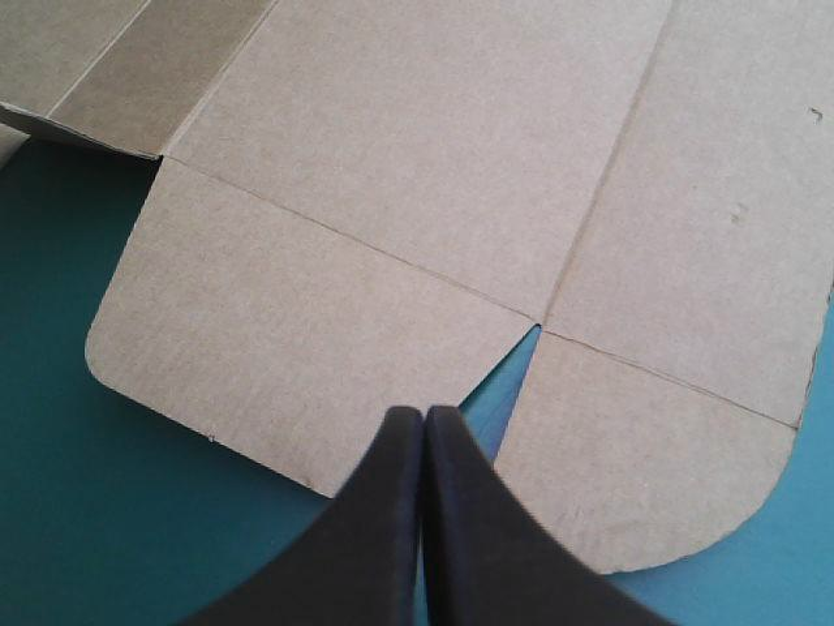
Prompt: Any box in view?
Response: yes

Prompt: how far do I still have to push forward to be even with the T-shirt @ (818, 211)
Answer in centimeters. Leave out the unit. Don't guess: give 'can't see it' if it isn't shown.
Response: can't see it

